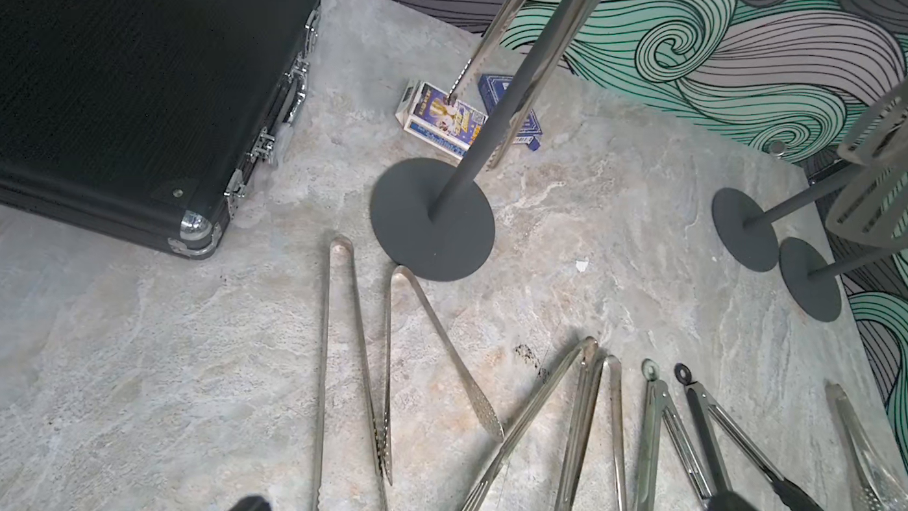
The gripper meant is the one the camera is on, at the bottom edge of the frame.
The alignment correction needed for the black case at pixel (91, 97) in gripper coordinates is 0.302 metres left and 0.043 metres up.
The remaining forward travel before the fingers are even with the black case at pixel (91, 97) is 0.286 metres.
